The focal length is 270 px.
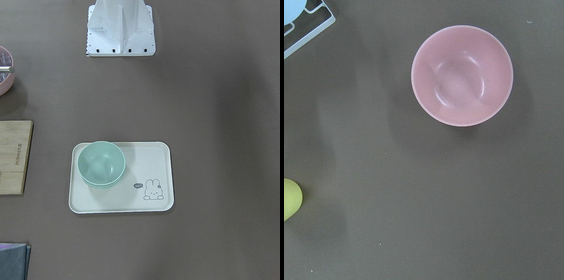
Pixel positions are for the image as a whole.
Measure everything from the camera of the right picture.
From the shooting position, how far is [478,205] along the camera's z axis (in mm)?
403

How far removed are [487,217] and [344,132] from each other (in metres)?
0.249

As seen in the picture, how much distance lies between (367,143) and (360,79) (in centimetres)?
9.8

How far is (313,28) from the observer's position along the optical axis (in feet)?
1.375

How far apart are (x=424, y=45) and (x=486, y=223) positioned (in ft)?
0.880

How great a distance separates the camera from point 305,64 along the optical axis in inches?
16.41

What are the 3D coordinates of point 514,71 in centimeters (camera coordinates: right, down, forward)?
(13.9, -10.5, 41.7)

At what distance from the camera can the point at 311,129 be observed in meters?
0.410

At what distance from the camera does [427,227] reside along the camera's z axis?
1.316 ft

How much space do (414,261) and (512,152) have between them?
0.712ft

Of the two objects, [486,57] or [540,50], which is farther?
[540,50]

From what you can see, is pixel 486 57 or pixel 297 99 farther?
pixel 297 99

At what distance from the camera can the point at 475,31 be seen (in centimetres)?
36.2

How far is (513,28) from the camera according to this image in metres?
0.420

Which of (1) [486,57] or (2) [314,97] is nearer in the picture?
(1) [486,57]

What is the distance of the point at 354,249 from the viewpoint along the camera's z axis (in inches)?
15.73

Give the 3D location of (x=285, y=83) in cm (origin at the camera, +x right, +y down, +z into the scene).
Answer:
(-21.2, -8.7, 41.5)
